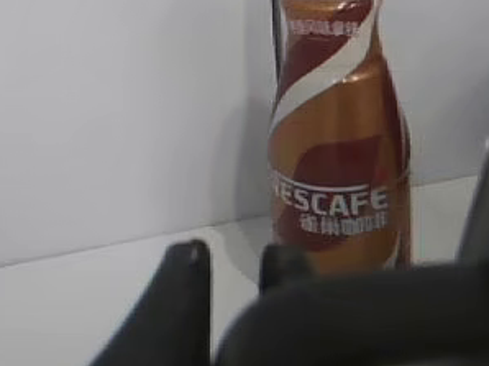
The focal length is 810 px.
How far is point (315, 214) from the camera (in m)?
0.309
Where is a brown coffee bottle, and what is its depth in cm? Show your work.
Location: (337, 125)
Endpoints: (278, 91), (394, 91)
Apparent span = 394 - 278 = 116 px
Actual span: about 4.4 cm
Distance = focal length * actual span / apparent span = 810 * 4.4 / 116 = 30.7 cm
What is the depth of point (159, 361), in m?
0.084
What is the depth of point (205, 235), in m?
0.396
